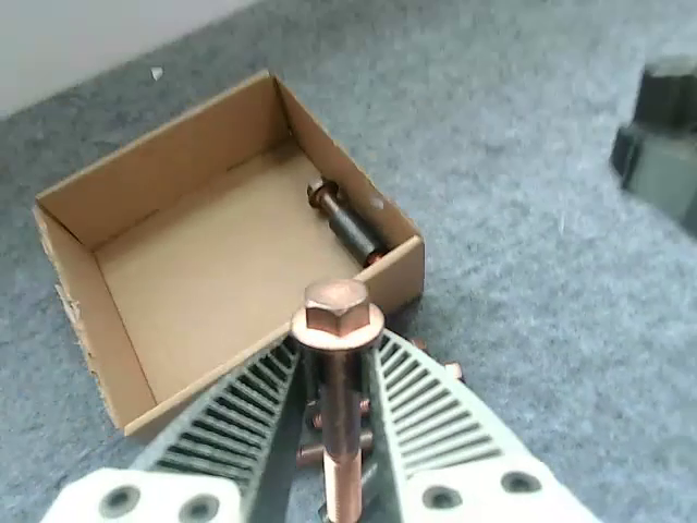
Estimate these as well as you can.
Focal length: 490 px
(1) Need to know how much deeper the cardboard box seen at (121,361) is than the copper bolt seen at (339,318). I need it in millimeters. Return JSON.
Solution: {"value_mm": 137}
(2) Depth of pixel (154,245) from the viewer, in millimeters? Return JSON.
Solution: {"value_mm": 307}
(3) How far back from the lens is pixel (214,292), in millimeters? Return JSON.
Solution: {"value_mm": 285}
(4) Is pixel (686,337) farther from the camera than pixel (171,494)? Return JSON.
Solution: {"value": true}
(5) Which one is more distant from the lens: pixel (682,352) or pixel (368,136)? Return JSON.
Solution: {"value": "pixel (368,136)"}
